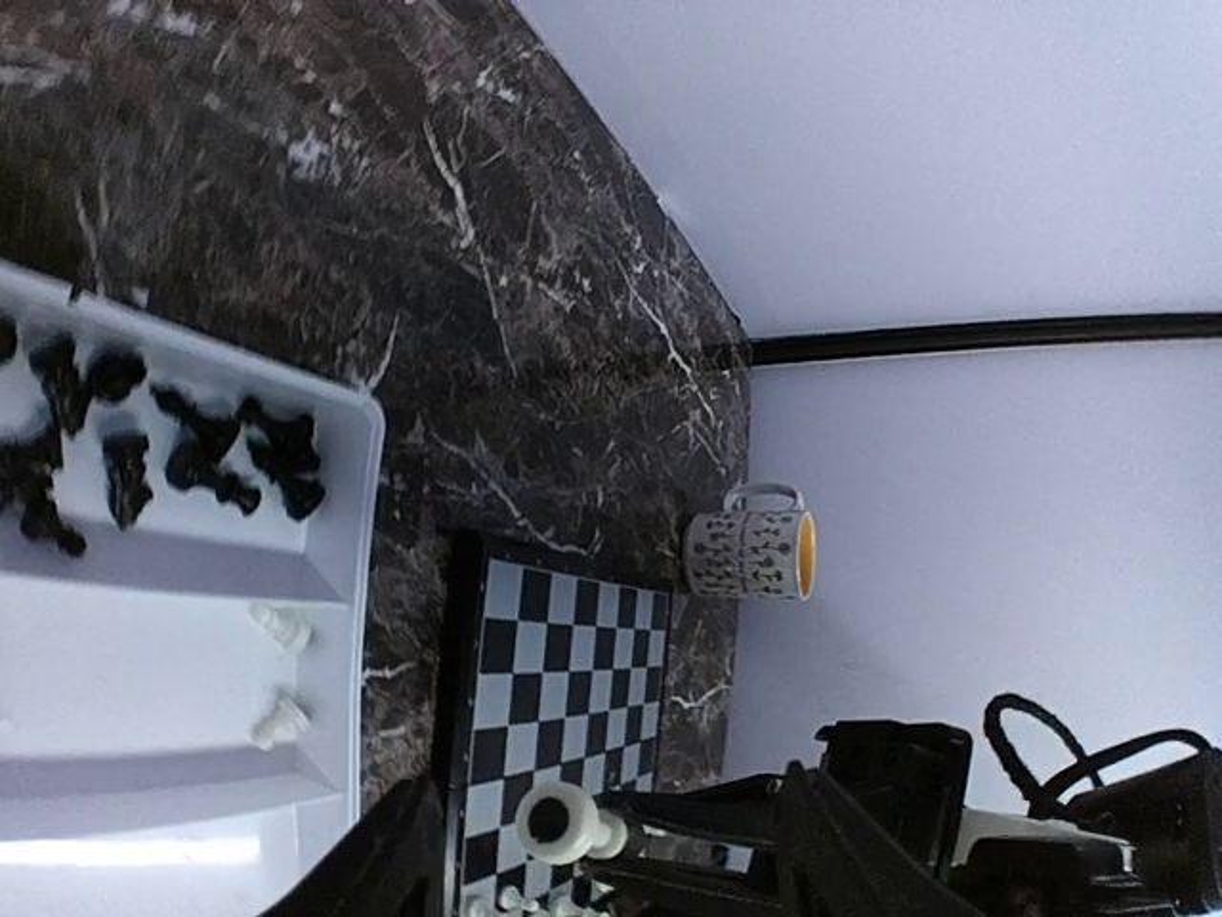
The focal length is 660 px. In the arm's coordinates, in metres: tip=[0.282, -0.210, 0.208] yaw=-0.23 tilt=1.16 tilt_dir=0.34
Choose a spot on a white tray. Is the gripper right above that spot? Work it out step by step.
White tray: pixel (142, 803)
Spot straight below the gripper: (120, 649)
Offset right in the picture ≈ 0.001 m
Offset up in the picture ≈ -0.060 m
Picture right, in the arm's axes = (cos(yaw), sin(yaw)) = (cos(-0.23), sin(-0.23)) = (0.974, -0.228)
Picture up, in the arm's axes = (-sin(yaw), cos(yaw)) = (0.228, 0.974)
Move = offset right * picture right + offset up * picture up = 0.001 * (0.974, -0.228) + (-0.060) * (0.228, 0.974) = (-0.013, -0.059) m
New position = tip + move = (0.282, -0.210) + (-0.013, -0.059) = (0.269, -0.269) m
Distance to move = sqrt((-0.013)^2 + (-0.059)^2) = 0.060 m
Lined up (within 0.02 m)? 0.060 >= 0.02, so no
